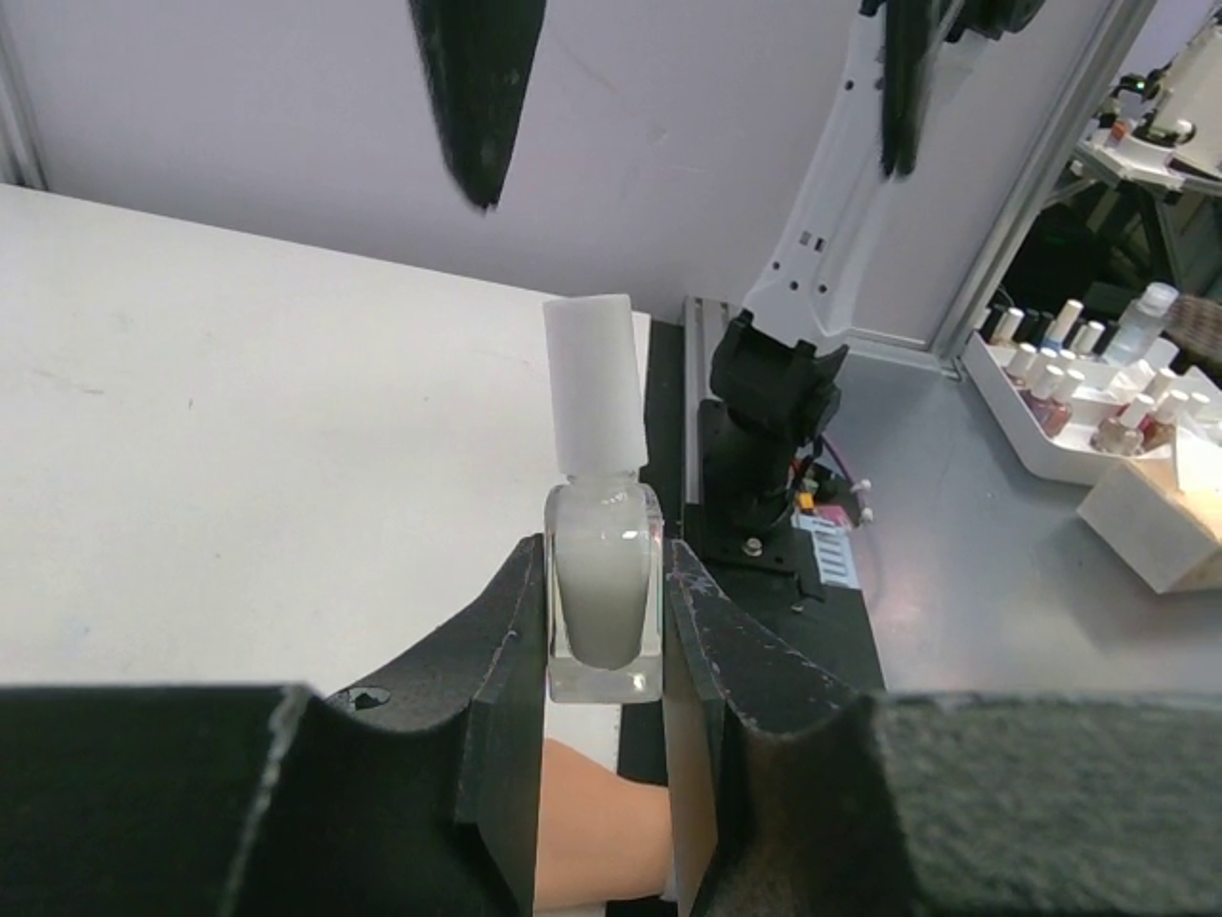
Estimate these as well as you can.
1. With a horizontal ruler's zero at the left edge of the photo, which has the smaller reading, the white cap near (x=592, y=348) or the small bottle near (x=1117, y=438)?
the white cap
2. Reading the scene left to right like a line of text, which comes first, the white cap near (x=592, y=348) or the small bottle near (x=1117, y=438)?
the white cap
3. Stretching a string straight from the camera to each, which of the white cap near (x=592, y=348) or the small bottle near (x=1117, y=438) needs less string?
the white cap
